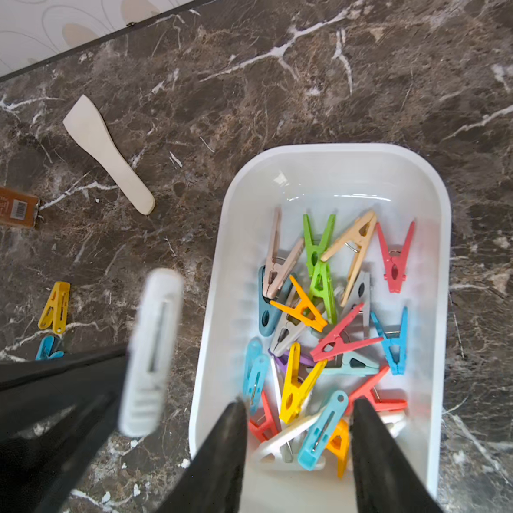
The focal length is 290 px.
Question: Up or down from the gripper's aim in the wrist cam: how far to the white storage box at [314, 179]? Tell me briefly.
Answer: Just 1.1 inches up.

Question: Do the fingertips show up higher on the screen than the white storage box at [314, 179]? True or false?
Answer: False.

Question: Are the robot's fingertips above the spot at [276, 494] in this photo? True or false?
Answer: True.

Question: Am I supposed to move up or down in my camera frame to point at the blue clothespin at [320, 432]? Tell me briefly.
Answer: It's down.

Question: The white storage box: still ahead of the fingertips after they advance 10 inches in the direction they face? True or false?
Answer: False.

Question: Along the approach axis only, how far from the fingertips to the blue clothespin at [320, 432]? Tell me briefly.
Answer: Approx. 2.9 inches.

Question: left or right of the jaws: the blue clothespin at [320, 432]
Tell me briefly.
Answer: Right.

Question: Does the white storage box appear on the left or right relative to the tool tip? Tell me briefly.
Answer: Confirmed: right.

